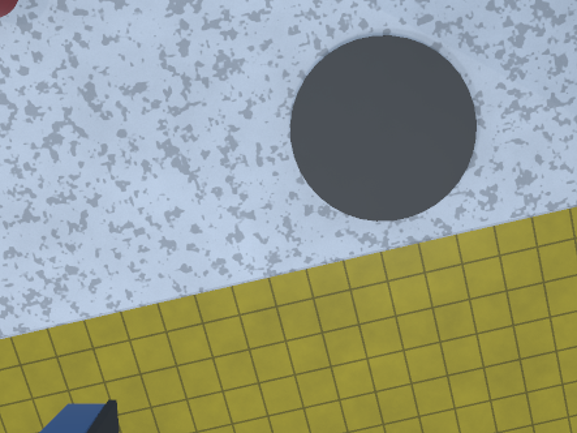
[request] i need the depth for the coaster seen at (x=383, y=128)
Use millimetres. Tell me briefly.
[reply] Seen from the camera, the coaster seen at (x=383, y=128) lies at a depth of 374 millimeters.
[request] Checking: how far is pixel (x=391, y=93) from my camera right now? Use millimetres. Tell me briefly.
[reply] The z-distance from the camera to pixel (x=391, y=93) is 370 millimeters.
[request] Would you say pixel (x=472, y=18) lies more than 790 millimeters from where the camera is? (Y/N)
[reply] N
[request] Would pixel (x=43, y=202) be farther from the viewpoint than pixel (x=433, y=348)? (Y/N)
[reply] N
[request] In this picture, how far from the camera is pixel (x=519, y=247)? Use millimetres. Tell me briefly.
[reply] Pixel (x=519, y=247) lies at roughly 1070 millimeters from the camera.
